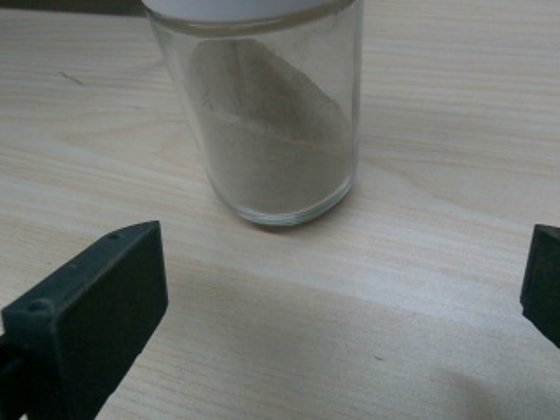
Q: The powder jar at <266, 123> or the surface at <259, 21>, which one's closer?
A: the surface at <259, 21>
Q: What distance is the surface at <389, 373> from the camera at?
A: about 5.1 inches
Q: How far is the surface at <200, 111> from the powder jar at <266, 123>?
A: about 1.0 inches
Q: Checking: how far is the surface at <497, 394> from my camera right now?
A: about 4.8 inches
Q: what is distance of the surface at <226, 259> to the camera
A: about 6.7 inches
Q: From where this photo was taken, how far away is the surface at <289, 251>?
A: about 6.7 inches
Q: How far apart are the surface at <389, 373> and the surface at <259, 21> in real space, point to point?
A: about 4.8 inches
